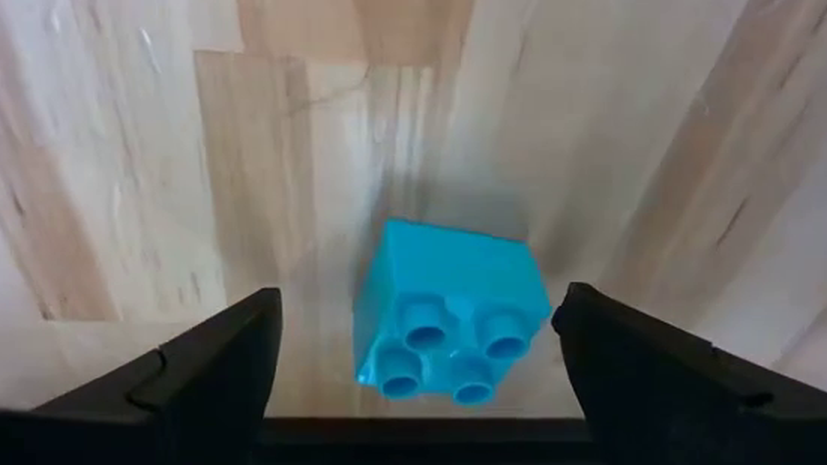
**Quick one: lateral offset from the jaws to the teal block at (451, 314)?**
The horizontal offset in the image from the tool tip to the teal block at (451, 314) is 0.3 centimeters to the right.

